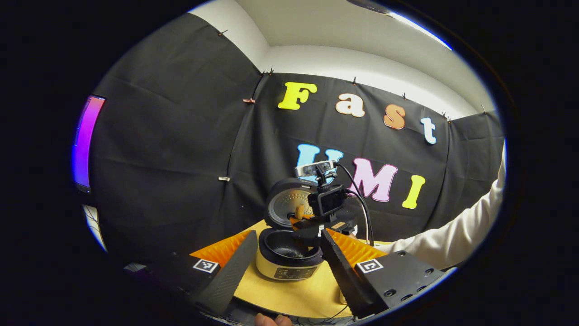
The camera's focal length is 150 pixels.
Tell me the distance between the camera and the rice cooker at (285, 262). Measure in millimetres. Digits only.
335

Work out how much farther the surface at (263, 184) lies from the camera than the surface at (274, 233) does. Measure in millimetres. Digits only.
621

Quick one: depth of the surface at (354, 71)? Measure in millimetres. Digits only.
1080

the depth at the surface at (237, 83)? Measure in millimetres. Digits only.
962

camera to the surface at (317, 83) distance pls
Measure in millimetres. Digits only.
1134

